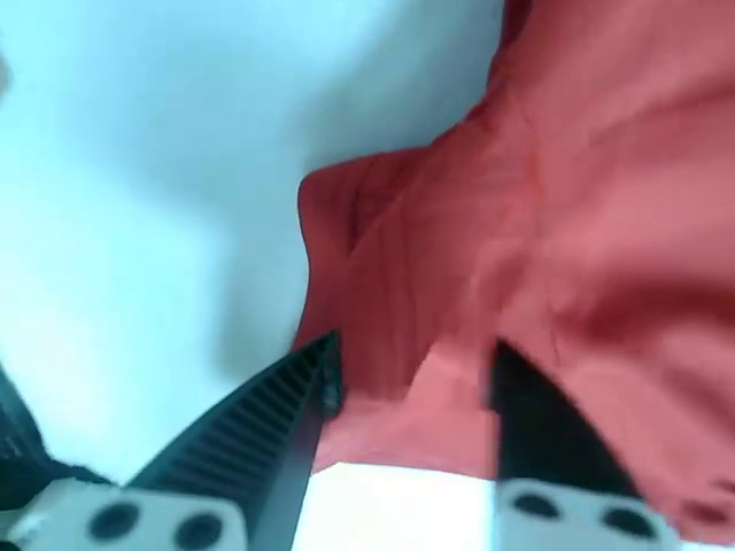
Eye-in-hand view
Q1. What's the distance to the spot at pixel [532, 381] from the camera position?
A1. 11.5 centimetres

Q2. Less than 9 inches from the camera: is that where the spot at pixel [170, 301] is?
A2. yep

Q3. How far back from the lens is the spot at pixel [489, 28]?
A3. 12.2 centimetres

